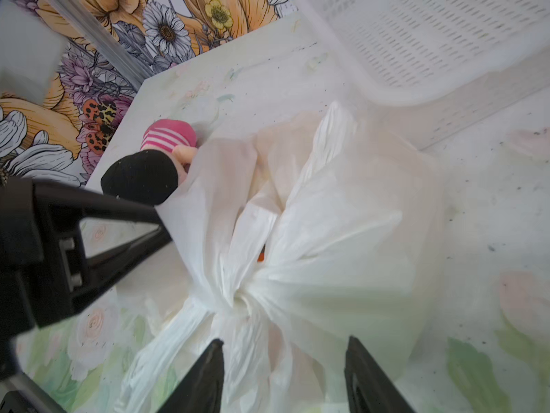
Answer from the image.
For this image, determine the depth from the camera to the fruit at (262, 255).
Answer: 0.127 metres
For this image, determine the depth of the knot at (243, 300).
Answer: 0.124 metres
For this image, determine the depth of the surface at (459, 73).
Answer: 0.135 metres
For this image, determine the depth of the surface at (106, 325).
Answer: 0.342 metres
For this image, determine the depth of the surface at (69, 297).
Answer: 0.125 metres
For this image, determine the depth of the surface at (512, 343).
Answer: 0.146 metres
